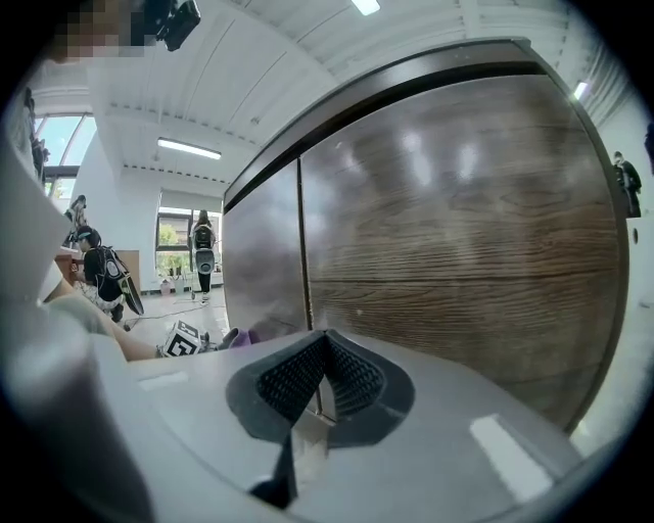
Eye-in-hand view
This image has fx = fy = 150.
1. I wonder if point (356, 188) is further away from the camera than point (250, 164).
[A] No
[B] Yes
[A] No
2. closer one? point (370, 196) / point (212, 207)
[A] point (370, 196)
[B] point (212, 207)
[A] point (370, 196)
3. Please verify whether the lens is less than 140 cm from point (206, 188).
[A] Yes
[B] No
[B] No
